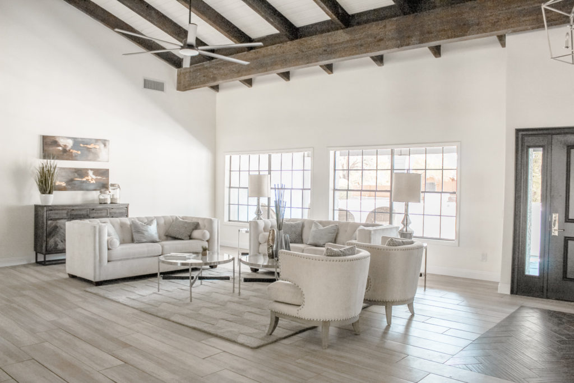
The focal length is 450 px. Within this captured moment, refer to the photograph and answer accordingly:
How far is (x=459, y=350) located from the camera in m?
3.91

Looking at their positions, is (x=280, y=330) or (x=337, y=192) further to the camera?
(x=337, y=192)

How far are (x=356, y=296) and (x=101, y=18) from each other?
7352 mm

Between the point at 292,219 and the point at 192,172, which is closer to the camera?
the point at 292,219

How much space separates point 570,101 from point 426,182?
2450mm

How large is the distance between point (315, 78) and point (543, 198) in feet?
15.1

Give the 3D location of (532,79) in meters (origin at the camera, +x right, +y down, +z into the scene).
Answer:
(3.16, -1.44, 5.84)

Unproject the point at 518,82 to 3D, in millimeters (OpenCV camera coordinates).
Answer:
(3035, -1431, 5941)

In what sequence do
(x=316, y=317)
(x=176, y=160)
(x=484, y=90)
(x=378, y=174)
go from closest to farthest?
(x=316, y=317), (x=484, y=90), (x=378, y=174), (x=176, y=160)

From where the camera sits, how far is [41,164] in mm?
7781

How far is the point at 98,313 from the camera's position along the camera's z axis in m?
4.80

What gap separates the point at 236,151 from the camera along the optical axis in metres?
10.2

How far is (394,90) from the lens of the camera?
7699mm

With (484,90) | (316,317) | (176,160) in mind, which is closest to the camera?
(316,317)

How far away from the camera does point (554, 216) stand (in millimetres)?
5734

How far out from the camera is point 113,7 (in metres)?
8.38

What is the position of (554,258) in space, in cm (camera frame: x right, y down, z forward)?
(338, 84, 573)

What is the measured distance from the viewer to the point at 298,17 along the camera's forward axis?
725cm

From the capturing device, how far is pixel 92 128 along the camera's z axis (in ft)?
27.8

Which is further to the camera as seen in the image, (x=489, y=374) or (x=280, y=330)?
(x=280, y=330)

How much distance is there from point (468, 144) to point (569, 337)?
341cm

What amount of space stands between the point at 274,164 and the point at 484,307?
211 inches

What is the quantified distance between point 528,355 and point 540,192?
2719 millimetres
